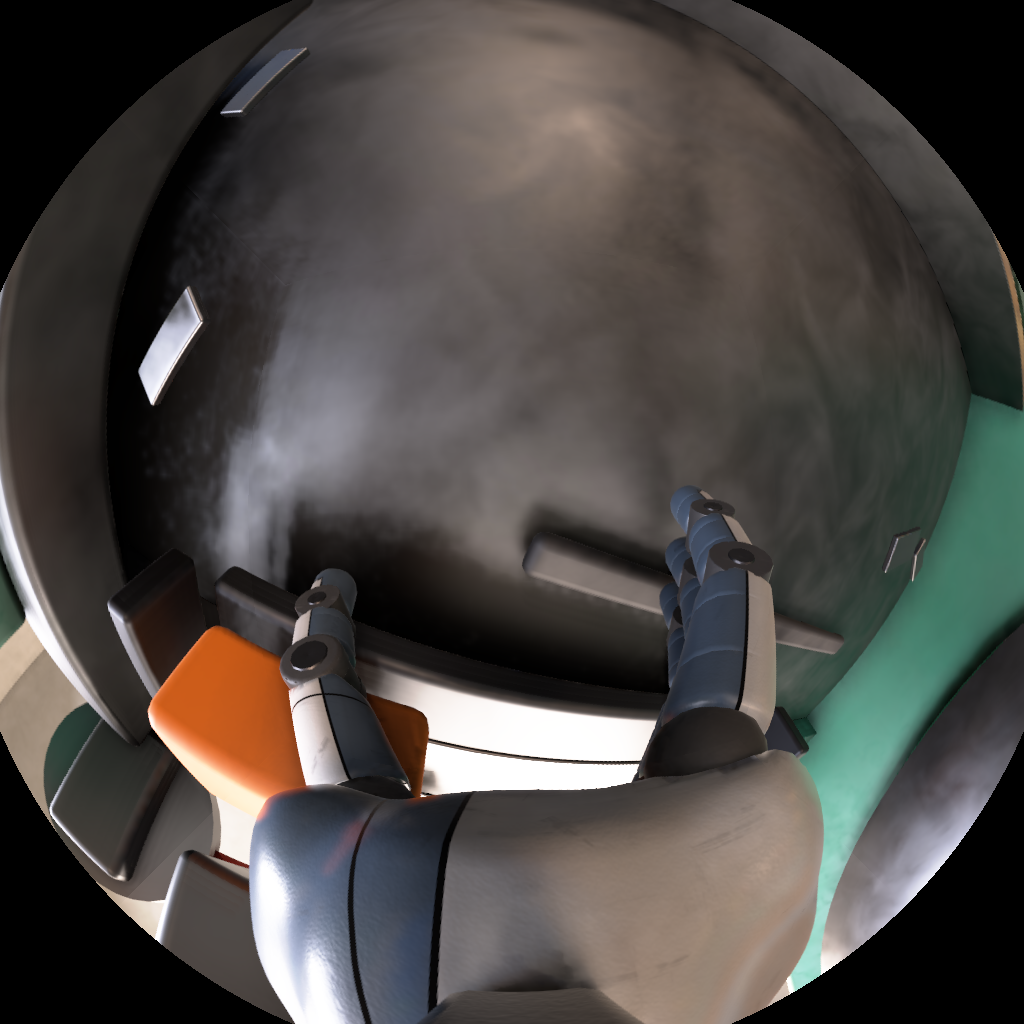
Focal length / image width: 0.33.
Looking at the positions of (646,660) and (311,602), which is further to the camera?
(646,660)

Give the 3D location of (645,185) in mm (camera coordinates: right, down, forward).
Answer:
(58, -142, 88)

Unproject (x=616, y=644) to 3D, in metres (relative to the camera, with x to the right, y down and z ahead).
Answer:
(0.061, 0.077, 0.179)

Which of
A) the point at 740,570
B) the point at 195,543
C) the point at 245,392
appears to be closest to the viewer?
the point at 740,570

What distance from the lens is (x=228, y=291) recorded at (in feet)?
0.309

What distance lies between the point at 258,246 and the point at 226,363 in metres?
0.059

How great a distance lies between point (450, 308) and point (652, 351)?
83 mm

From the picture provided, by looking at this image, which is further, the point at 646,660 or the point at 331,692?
the point at 646,660

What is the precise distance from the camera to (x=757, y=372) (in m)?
0.122

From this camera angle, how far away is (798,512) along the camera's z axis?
15.2 centimetres

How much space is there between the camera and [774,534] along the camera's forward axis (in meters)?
0.157

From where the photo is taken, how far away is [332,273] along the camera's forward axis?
0.100 m

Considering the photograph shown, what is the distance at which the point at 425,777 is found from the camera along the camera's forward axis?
183 millimetres

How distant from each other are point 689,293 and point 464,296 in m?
0.095

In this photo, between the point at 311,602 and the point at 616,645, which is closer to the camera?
the point at 311,602

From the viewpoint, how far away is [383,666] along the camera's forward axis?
127mm

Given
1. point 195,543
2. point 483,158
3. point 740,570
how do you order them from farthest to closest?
point 195,543 > point 483,158 > point 740,570

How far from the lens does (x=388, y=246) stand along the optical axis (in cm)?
9.8

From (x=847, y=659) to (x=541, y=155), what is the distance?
55.5cm

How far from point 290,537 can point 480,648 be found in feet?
0.386

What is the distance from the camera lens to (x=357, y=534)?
5.73 inches

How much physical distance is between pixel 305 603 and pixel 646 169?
0.231 metres

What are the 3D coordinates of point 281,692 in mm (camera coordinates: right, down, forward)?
(-75, 59, 81)
